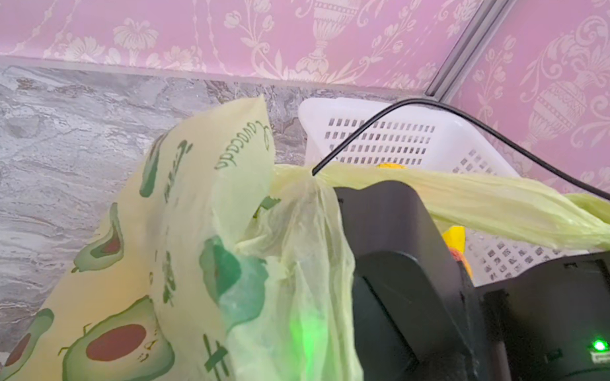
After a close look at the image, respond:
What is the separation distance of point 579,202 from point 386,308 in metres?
0.100

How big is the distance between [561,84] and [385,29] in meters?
0.308

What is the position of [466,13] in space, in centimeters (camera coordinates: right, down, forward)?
(29.1, -29.5, 82.0)

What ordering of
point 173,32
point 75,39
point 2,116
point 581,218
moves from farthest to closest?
1. point 173,32
2. point 75,39
3. point 2,116
4. point 581,218

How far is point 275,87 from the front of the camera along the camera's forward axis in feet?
2.152

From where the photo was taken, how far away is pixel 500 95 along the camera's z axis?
838 millimetres

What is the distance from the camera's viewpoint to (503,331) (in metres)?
0.181

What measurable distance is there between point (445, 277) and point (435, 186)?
0.045m

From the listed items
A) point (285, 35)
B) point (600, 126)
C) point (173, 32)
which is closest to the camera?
point (173, 32)

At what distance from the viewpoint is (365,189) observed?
0.498 ft

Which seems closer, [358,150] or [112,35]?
[358,150]

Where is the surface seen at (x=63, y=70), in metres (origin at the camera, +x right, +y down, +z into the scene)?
(-0.261, -0.120, 0.496)

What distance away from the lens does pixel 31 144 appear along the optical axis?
0.408 metres

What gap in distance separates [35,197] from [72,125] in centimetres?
9.7

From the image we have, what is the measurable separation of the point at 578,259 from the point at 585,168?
65.4cm

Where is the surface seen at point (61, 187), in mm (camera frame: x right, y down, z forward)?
(-210, -1, 389)

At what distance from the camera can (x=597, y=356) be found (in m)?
0.144

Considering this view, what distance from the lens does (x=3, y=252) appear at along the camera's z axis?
328 mm

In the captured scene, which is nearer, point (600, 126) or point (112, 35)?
point (112, 35)

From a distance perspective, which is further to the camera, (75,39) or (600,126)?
(600,126)

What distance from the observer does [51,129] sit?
0.431m

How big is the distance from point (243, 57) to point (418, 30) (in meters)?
0.326

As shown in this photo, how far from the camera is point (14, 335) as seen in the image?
0.291 metres
